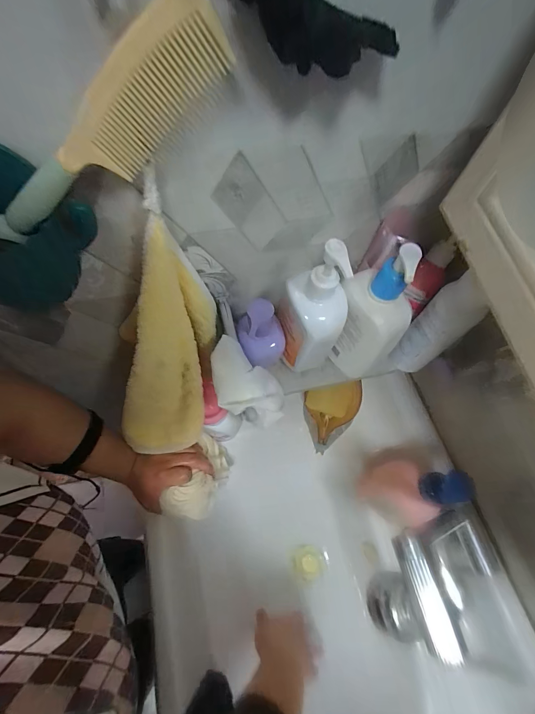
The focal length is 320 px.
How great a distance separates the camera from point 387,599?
27.4cm

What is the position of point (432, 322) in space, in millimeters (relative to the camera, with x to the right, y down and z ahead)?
(174, -36, 360)

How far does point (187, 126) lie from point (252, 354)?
0.239 m

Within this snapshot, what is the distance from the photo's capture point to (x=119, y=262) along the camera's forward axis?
314mm

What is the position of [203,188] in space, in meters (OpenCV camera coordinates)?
(-0.054, -0.138, 0.266)

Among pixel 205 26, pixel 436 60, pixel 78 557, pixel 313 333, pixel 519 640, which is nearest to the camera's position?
pixel 205 26

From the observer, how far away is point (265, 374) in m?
0.370

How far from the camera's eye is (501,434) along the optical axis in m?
0.415

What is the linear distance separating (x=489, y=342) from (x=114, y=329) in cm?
46.0

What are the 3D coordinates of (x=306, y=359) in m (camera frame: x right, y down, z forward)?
(0.047, 0.005, 0.412)

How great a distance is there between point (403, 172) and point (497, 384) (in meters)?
0.272

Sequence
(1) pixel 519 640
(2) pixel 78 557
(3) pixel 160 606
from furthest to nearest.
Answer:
(3) pixel 160 606, (1) pixel 519 640, (2) pixel 78 557

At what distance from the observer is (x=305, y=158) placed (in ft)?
0.887

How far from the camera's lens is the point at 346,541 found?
23.05 inches

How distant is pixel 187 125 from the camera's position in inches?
8.51

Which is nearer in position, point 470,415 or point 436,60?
point 436,60

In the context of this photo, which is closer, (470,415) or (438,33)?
(438,33)

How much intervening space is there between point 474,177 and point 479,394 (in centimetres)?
28.4

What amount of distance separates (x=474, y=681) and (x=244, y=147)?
685 mm

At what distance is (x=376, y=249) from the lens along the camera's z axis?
0.363 meters

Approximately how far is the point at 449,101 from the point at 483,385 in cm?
31.3

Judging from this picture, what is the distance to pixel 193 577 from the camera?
56.6 cm
